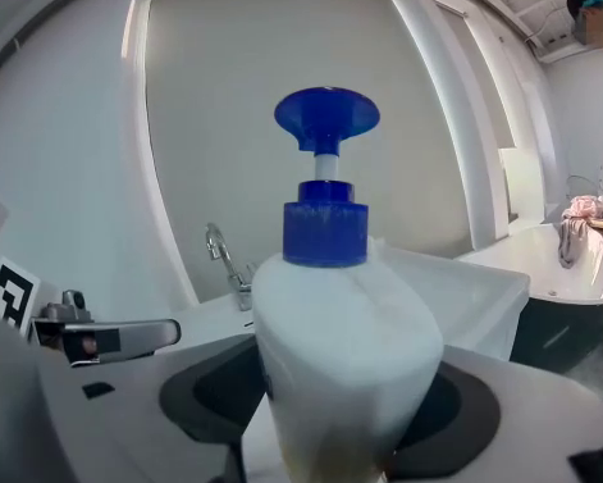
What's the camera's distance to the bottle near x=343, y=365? 5 cm.
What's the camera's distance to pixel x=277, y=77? 69 cm.
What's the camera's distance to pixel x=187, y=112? 65 cm.
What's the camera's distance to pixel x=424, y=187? 89 cm.
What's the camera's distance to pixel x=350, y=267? 7 cm.
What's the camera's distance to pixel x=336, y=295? 6 cm.
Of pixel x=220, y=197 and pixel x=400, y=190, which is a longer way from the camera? Pixel x=400, y=190.
